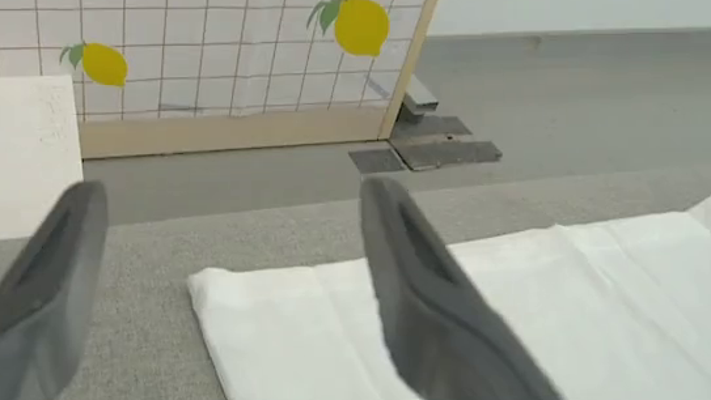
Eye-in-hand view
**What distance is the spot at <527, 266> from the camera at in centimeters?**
35.4

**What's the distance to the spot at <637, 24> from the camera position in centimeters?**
134.4

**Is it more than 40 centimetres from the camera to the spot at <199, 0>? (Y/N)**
Y

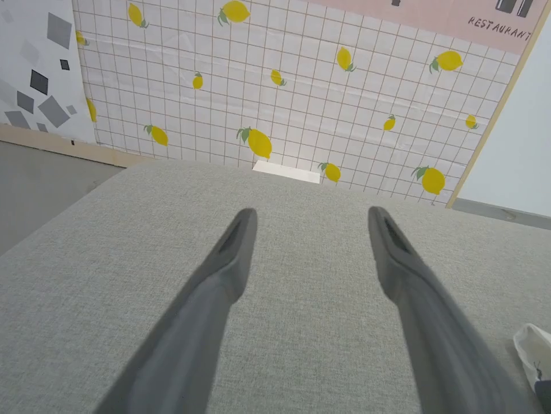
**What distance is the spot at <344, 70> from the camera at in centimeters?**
77.9

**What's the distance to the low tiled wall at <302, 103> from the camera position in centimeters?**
85.1

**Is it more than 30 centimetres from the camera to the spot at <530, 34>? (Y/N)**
Y

